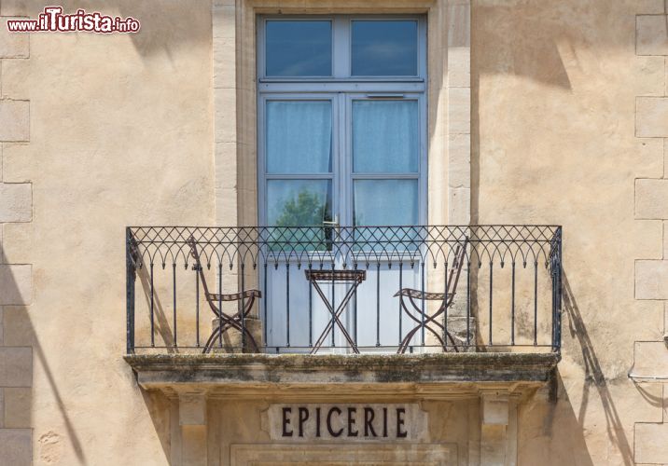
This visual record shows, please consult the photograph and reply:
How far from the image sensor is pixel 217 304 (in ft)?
52.5

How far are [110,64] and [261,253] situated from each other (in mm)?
1642

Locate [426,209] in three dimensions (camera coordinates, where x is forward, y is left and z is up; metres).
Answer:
(16.50, -0.64, 0.16)

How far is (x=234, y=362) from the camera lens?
1479cm

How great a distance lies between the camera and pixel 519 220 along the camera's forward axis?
15.9 meters

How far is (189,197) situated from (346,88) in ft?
4.76

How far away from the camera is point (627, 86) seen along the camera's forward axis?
16.0 m

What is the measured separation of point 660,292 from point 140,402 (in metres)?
3.53

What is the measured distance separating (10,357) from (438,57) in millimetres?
3535

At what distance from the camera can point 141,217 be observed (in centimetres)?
1600

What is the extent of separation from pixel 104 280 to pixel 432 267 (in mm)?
2227

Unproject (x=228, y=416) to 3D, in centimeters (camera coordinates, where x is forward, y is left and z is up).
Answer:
(1583, 70, -122)

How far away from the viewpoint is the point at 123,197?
631 inches

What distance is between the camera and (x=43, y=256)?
16.0 metres

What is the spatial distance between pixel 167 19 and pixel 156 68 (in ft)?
1.15

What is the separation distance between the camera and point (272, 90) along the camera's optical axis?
16.6 metres

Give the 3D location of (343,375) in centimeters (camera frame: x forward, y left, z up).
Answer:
(1487, -6, -89)

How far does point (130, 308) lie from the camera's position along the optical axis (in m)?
15.5
